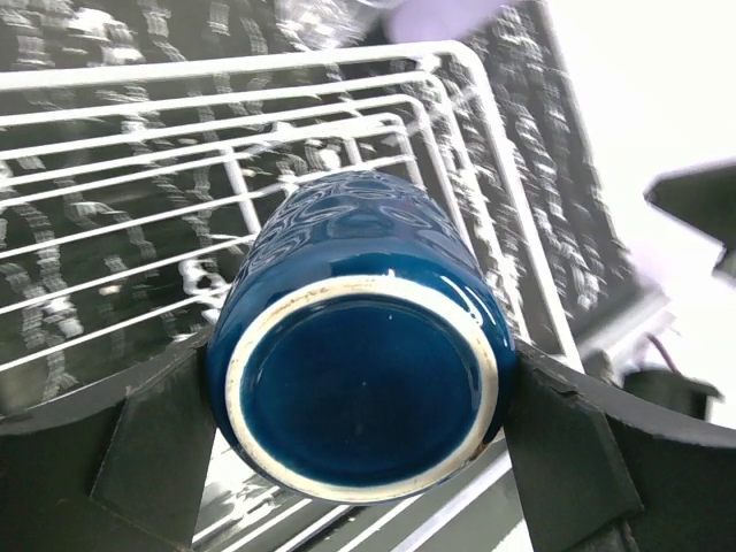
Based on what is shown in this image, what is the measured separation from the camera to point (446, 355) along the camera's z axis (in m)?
0.106

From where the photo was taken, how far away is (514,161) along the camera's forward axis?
0.544m

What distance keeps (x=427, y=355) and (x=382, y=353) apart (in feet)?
0.035

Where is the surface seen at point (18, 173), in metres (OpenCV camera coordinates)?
(-0.224, -0.068, 0.283)

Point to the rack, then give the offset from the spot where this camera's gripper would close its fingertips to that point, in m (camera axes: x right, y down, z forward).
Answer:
[127, 127], offset (-0.173, -0.130, 0.170)

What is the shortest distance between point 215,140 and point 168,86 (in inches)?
2.00

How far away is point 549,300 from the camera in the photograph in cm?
54.4

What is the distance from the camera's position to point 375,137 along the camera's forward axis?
0.436m

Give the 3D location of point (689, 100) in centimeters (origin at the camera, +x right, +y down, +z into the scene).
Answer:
(42.8, -24.1, 59.3)

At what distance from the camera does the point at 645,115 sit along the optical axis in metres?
0.637

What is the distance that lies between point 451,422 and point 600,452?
0.040 meters

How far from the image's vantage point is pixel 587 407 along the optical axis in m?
0.083

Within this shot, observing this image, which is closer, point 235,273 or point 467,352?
point 467,352

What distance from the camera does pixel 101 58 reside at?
12.46 inches

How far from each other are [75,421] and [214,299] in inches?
10.98

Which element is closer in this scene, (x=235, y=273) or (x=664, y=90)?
(x=235, y=273)

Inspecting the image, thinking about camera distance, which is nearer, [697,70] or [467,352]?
[467,352]

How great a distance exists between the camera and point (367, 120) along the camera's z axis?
0.433 meters
